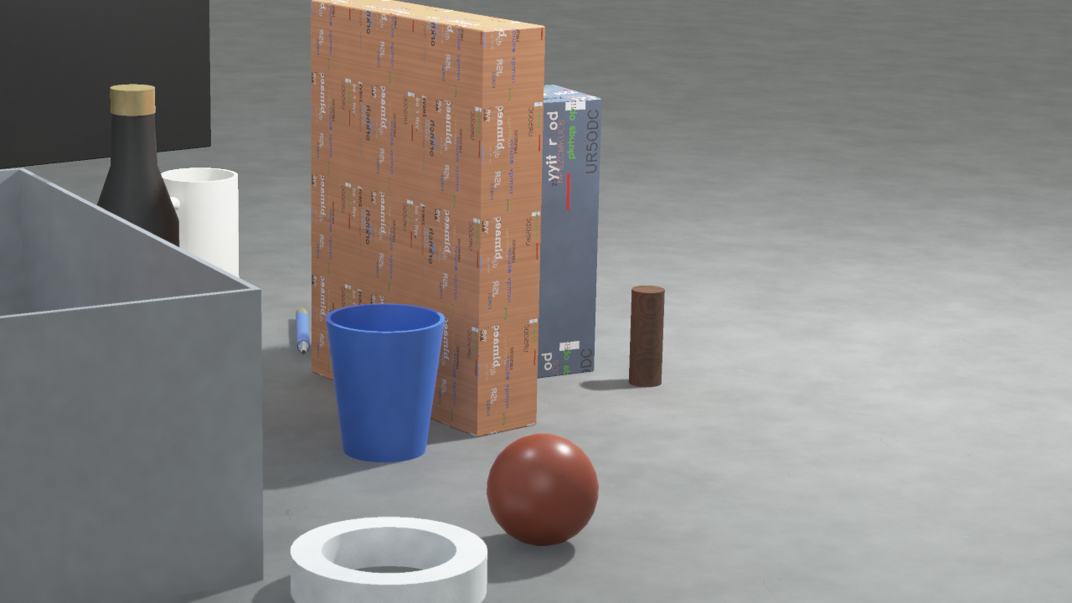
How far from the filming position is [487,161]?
153.8 centimetres

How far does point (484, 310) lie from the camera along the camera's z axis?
61.51 inches

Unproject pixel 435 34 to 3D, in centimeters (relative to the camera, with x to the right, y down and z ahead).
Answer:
(-6.8, -18.0, 155.5)

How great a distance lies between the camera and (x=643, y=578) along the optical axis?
1.323m

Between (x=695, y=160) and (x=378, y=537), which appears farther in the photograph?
(x=695, y=160)

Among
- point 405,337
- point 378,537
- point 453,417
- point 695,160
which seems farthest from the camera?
point 695,160

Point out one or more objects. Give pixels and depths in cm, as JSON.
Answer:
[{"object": "ball", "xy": [543, 489], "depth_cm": 133.6}]

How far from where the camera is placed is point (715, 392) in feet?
5.590

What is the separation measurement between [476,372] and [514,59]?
0.702ft

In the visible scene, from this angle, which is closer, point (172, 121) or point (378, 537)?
point (378, 537)

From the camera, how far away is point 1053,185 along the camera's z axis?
8.333 feet

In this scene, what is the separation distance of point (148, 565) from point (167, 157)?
137.6 centimetres

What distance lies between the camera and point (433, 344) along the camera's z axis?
151.3 centimetres

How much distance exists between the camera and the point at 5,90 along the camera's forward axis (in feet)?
6.645

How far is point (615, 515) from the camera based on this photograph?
1429 millimetres

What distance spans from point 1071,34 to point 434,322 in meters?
2.576

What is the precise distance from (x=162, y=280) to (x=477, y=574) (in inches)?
10.87

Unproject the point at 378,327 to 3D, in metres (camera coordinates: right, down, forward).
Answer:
(-0.107, 0.017, 1.564)
